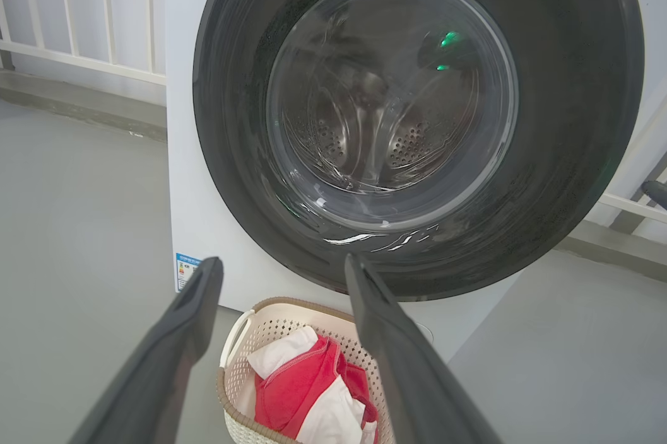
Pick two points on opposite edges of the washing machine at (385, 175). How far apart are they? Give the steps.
True span ≈ 58.4 cm
Opposite edges: (170, 175), (611, 175)
Apparent span = 611 - 170 = 441 px
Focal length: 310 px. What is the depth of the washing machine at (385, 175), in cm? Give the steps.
Distance from the camera = focal length · true span / apparent span = 310 · 58.4 / 441 = 41.1 cm
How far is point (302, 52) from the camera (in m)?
0.383
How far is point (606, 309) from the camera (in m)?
0.942
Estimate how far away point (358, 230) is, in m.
0.479
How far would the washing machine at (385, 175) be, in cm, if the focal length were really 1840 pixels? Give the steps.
Distance from the camera = focal length · true span / apparent span = 1840 · 58.4 / 441 = 243.7 cm
